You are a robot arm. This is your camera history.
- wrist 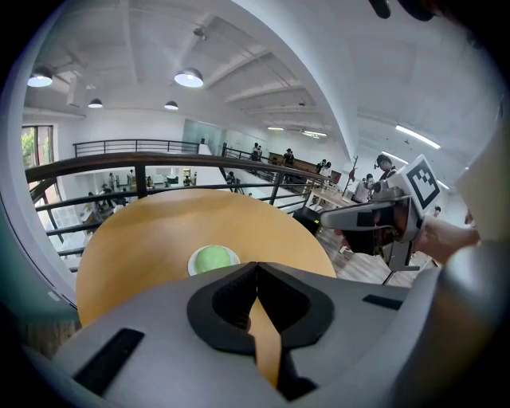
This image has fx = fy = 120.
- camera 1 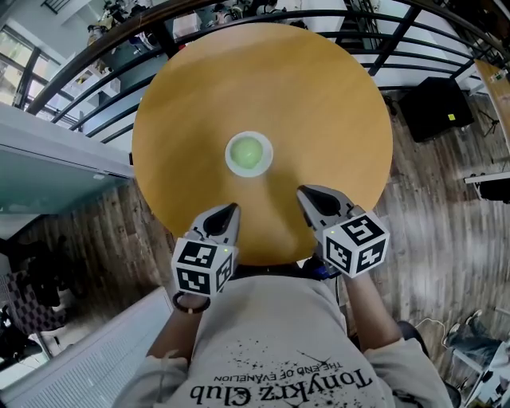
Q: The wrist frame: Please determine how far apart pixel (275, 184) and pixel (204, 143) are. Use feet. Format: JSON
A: {"answer_ft": 16.5}
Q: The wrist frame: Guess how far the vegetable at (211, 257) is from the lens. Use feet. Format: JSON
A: {"answer_ft": 1.0}
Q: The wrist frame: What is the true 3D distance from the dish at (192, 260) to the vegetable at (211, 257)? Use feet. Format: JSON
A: {"answer_ft": 0.2}
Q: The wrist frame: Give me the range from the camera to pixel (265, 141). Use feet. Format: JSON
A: {"answer_ft": 20.5}
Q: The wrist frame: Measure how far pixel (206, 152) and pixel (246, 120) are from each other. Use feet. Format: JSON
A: {"answer_ft": 9.7}
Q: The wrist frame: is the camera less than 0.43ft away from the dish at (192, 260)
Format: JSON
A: {"answer": false}
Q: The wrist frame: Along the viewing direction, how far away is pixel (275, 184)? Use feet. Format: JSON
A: {"answer_ft": 4.8}
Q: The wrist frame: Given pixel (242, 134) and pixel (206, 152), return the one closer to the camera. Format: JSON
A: {"answer": "pixel (206, 152)"}
